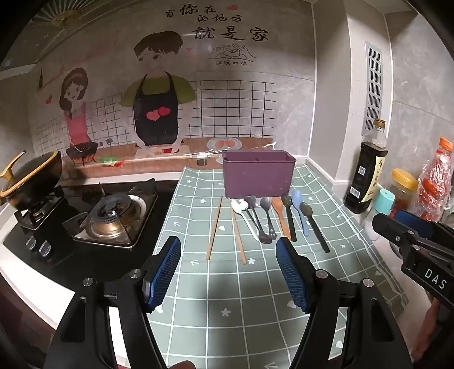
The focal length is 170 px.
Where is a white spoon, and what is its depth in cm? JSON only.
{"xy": [238, 208], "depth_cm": 42.3}
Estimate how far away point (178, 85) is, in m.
0.461
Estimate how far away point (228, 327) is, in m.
0.186
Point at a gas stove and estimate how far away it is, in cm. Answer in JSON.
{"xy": [96, 231], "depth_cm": 31.9}
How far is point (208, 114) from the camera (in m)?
0.520
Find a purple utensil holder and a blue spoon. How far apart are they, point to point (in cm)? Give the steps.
Purple utensil holder: pixel (260, 173), depth ≈ 42.9 cm
Blue spoon: pixel (297, 199), depth ≈ 44.0 cm
Offset in the image plane ≈ 12.1 cm
Depth offset = 44.0 − 42.9 = 1.1 cm
Straight-line distance = √(offset in the image plane² + depth offset²) = √(12.1² + 1.1²) = 12.1 cm
